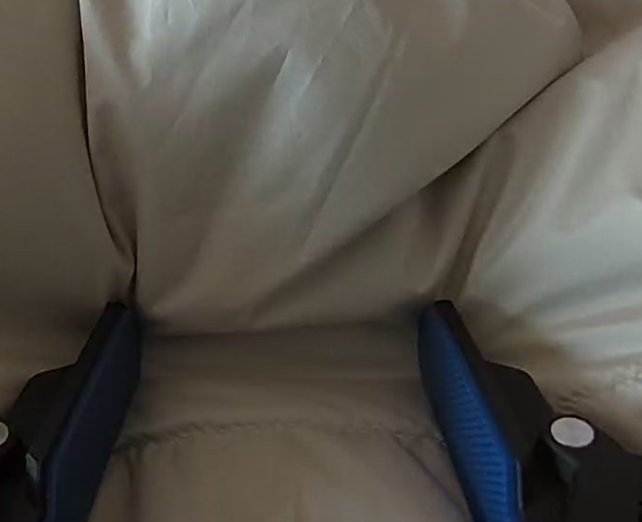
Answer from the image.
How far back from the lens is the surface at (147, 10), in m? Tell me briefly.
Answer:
Close to 0.092 metres.
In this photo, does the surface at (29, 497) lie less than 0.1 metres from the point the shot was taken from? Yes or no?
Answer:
yes
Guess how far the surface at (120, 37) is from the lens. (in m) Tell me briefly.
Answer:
Approximately 0.092 metres.
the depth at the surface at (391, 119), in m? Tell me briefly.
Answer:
Maybe 0.101 metres.
